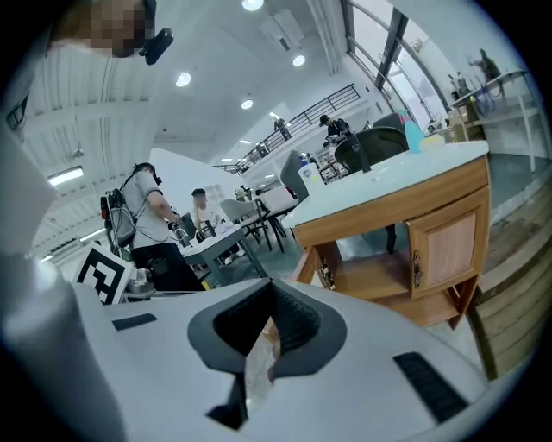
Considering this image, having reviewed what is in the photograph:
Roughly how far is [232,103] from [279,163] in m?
3.656

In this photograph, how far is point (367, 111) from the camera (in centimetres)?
364.8

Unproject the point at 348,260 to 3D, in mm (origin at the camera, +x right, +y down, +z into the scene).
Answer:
(360, 211, 562)

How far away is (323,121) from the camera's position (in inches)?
79.57

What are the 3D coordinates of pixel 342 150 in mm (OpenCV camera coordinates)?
(466, -444, 763)

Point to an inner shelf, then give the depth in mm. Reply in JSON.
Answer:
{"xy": [374, 275], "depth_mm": 392}

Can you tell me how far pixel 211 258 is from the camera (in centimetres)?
77.9

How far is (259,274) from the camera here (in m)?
1.063

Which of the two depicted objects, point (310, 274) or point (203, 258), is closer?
point (310, 274)

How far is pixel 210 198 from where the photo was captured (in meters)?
3.753

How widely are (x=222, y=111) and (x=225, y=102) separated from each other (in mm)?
506

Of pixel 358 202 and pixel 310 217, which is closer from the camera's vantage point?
pixel 358 202

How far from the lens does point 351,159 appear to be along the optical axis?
2.495ft

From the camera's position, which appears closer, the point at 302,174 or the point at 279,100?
the point at 302,174

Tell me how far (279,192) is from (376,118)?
5271mm

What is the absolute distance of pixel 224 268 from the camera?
48.77 inches

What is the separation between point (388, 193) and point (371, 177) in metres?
0.269

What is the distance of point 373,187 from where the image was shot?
9.32 inches
